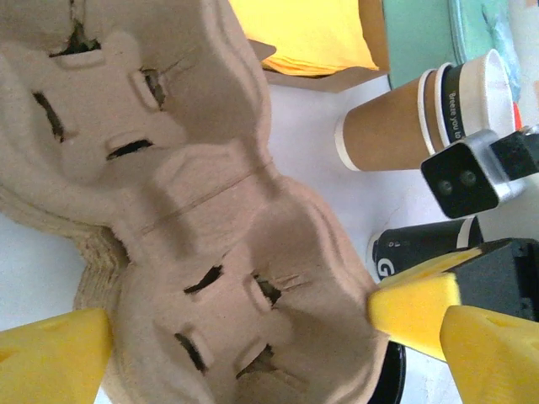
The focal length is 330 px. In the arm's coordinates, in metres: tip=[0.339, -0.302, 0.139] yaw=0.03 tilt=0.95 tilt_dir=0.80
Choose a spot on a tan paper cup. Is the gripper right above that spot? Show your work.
Tan paper cup: at (379, 138)
Spot straight below the gripper: (118, 292)
Error right in the picture ≈ 0.193 m
Error up in the picture ≈ 0.117 m
Picture right, in the arm's axes = (cos(yaw), sin(yaw)) = (cos(0.03), sin(0.03)) = (1.000, 0.030)
Picture up, in the arm's axes = (-sin(yaw), cos(yaw)) = (-0.030, 1.000)
Move = error right · picture right + error up · picture up = 0.193 · (1.000, 0.030) + 0.117 · (-0.030, 1.000) = (0.189, 0.123) m
Target = tip + move = (0.339, -0.302) + (0.189, 0.123) = (0.528, -0.179) m
Distance to move = √(0.189² + 0.123²) = 0.225 m
Lined up (within 0.02 m)? 0.225 ≥ 0.02, so no
